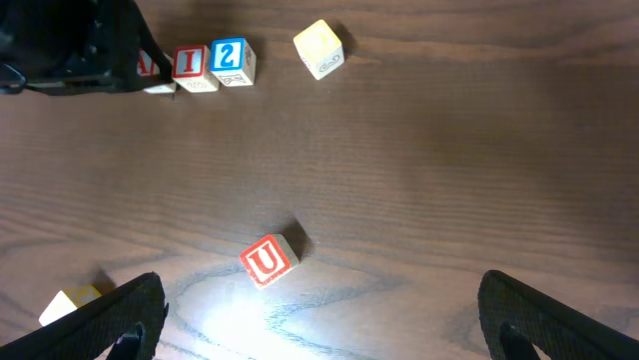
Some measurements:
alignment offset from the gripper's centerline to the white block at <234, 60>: left: 70 mm / up: 49 mm
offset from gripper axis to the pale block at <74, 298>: left: 203 mm / down: 131 mm
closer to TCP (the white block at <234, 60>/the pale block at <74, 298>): white block
